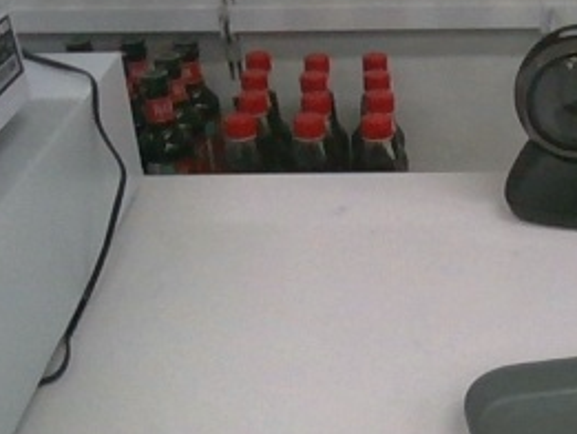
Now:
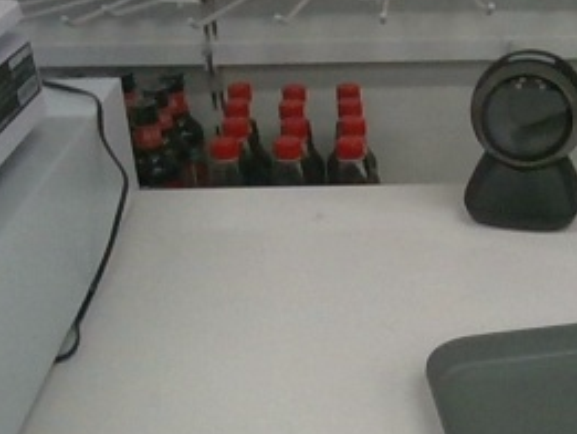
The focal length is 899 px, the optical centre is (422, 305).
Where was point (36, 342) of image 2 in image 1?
[14, 366]
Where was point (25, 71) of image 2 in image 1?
[3, 50]
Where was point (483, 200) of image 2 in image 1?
[525, 193]
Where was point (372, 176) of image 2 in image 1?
[400, 155]
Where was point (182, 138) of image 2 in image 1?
[196, 111]
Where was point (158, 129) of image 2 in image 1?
[169, 102]
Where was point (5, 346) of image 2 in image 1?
out of view
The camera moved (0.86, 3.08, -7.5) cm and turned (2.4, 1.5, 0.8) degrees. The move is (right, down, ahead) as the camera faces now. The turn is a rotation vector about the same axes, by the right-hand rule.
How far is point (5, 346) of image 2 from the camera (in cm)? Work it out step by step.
Same point in image 1: out of view, so can't triangulate
Depth by eye ≈ 45.7 cm
